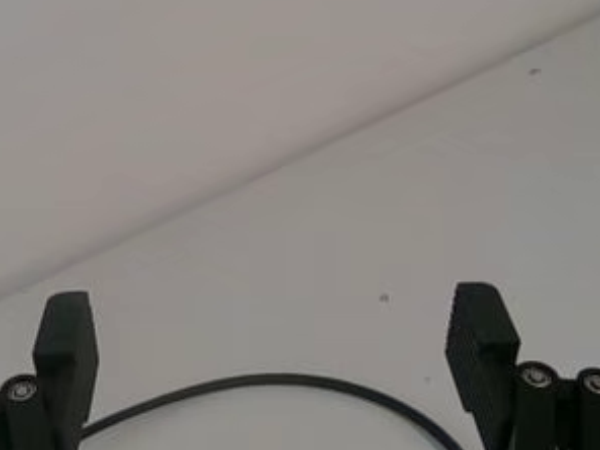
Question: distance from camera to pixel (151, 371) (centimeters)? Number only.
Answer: 39.2

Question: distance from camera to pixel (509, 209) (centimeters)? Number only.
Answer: 46.0

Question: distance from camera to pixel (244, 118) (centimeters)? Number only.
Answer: 54.2

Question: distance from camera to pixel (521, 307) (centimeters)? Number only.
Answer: 38.1

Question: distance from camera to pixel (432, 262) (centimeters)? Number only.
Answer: 42.7

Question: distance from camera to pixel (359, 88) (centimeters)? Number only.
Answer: 60.2

